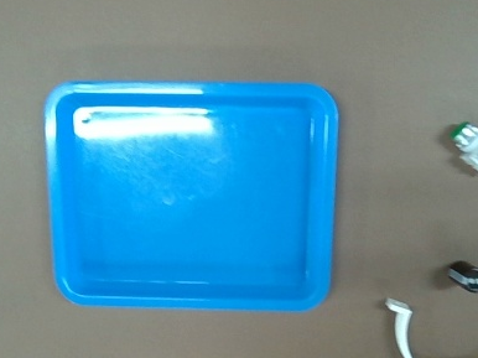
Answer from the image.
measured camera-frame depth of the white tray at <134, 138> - No white tray in view.
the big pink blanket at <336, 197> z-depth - Big pink blanket not visible.
